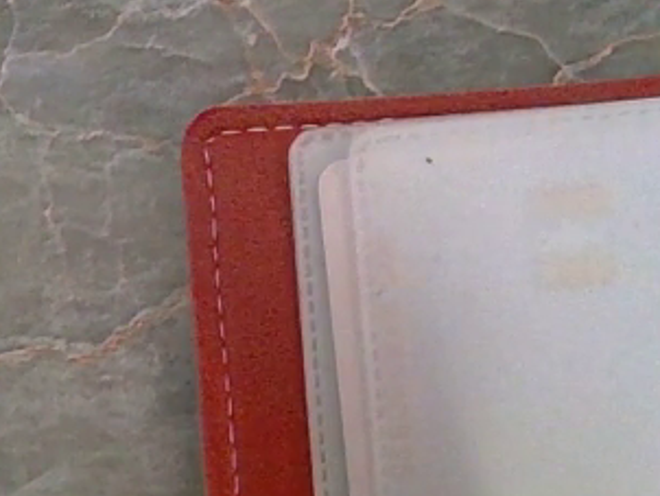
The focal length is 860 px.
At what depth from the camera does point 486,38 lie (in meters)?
0.114

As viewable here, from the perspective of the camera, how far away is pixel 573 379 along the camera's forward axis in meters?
0.101

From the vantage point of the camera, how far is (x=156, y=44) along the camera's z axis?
110 mm

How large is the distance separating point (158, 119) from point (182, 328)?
0.027 m

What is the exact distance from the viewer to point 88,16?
0.110 metres

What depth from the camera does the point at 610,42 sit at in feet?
0.377

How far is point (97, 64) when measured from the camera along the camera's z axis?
0.359 ft

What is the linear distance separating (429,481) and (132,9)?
0.227ft

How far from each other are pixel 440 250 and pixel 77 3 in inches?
2.21

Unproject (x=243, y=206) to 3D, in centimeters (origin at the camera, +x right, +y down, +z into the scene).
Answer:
(-1.1, -0.5, 10.5)

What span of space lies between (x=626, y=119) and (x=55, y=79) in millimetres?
70

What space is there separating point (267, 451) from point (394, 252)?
0.027 m

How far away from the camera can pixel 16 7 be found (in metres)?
0.110

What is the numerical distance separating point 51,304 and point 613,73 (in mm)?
76

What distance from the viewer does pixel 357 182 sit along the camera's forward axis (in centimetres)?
10.2

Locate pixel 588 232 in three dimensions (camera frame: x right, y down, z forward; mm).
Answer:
(29, -2, 103)

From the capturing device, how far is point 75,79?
10.9cm

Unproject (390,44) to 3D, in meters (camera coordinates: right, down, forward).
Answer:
(0.007, -0.026, 0.113)
